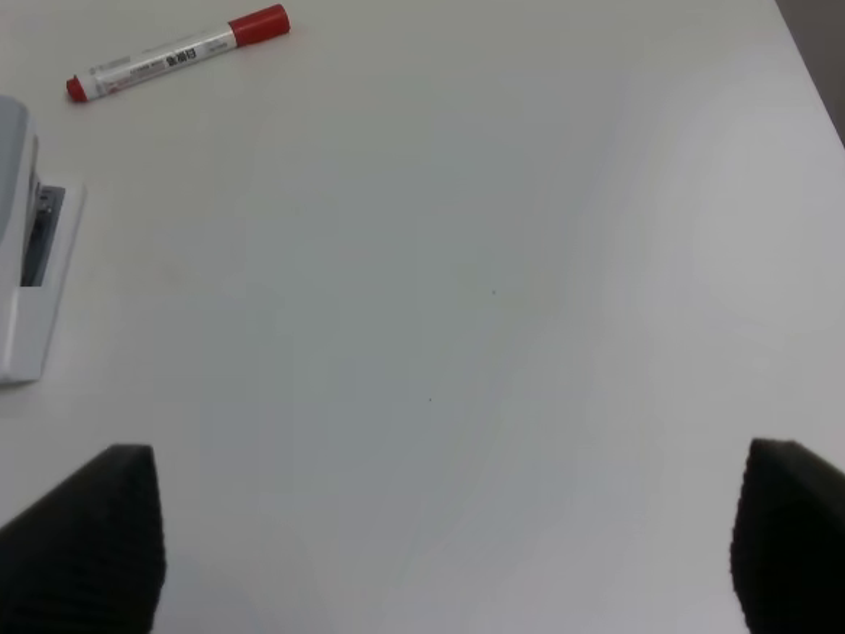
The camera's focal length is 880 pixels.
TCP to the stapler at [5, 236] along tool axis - 29.7 cm
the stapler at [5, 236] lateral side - left
